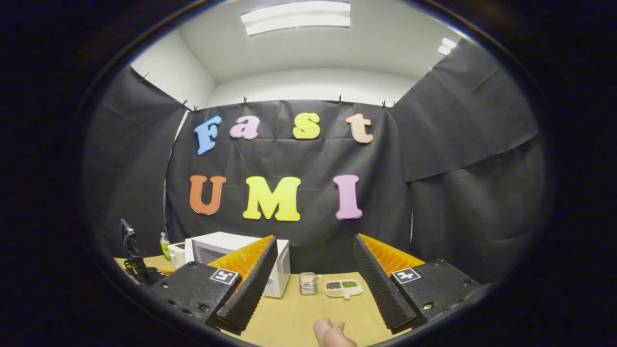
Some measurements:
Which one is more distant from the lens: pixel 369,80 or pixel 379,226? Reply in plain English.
Pixel 369,80 is farther.
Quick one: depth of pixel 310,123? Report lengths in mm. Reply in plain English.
About 1050 millimetres from the camera.
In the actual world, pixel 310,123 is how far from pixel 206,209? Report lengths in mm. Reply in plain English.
My estimate is 991 millimetres.
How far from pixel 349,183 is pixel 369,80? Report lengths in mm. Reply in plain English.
About 1750 millimetres, straight-line.
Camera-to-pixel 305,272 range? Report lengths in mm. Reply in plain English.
I'd estimate 777 millimetres.
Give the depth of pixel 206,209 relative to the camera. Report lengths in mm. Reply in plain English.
Close to 833 millimetres.
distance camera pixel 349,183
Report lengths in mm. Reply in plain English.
The depth is 914 millimetres.
